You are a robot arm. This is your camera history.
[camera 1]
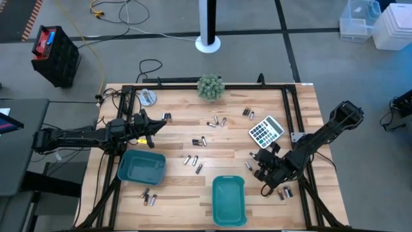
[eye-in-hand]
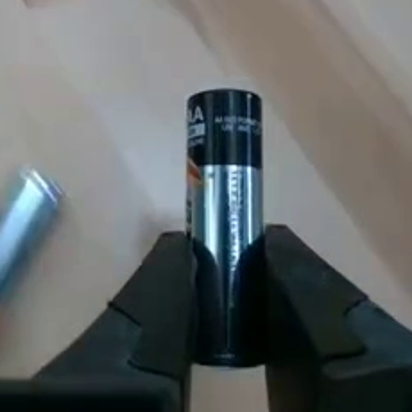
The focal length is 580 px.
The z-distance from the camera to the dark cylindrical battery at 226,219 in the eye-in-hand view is 9.3 cm.
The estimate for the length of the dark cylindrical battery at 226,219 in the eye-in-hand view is 4.4 cm.
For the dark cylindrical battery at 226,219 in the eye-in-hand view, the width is 1.2 cm.
